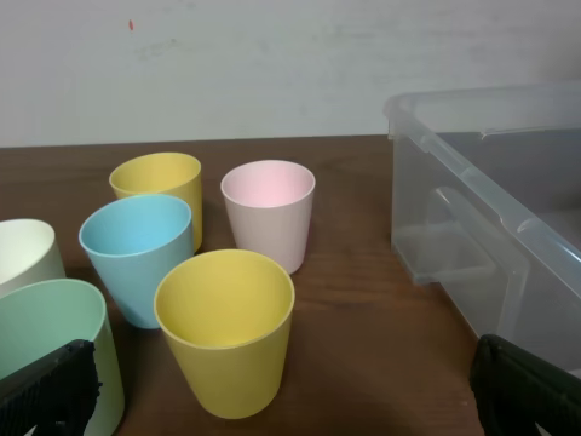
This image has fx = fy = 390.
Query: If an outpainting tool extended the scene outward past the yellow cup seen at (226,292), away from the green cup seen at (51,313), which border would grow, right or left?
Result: right
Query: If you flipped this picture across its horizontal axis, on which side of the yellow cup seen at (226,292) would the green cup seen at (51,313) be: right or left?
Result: left
